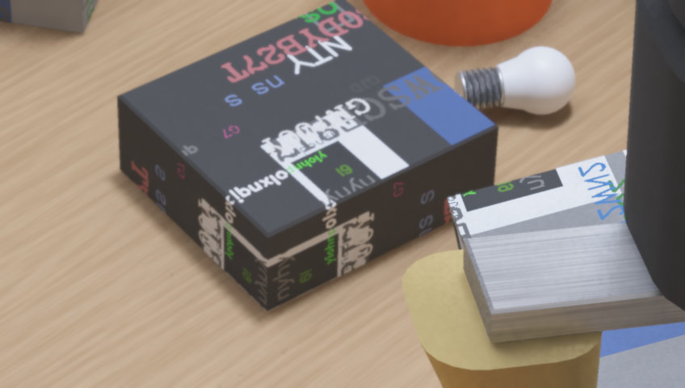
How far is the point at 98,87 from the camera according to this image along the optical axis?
821mm

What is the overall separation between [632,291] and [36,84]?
45.0cm

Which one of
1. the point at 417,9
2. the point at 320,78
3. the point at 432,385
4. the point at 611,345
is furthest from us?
the point at 417,9

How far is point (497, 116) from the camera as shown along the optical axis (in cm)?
81.5

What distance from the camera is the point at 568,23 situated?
33.42 inches

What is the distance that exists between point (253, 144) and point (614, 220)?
0.906 feet

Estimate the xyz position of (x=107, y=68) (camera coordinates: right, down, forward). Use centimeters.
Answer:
(-7.0, -3.7, 82.8)

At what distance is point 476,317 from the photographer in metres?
0.399

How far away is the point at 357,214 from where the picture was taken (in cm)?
75.1

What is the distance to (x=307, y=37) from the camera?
0.795 metres

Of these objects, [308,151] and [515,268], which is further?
[308,151]

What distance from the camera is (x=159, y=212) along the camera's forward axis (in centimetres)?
78.0

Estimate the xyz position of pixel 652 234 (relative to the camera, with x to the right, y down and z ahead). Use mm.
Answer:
(43, 6, 392)

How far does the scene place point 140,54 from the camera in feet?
2.732

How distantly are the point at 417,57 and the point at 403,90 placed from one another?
58 mm

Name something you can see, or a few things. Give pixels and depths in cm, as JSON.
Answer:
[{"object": "box", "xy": [304, 150], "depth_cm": 75.8}]

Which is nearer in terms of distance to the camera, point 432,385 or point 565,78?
point 432,385

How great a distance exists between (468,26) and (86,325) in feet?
0.531
